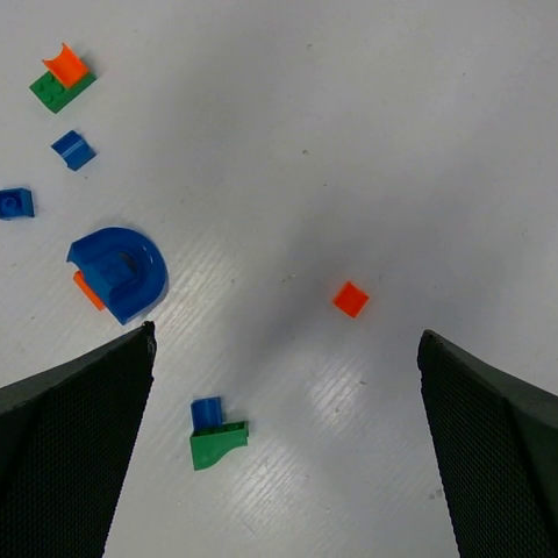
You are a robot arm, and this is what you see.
From the camera's angle, does the blue arch head right if it's pushed away from the small orange brick near (350, 299)?
=> No.
If this photo were flipped top to bottom, which half would the blue arch appear in, right or left?
=> Left.
Which of the blue arch or the small orange brick near (350, 299) could be photographed in full against the smaller backdrop?
=> The small orange brick.
If the small orange brick near (350, 299) and the blue arch were each laid flat in a case, which would need the shorter case, the small orange brick near (350, 299) or the blue arch?
=> The small orange brick.
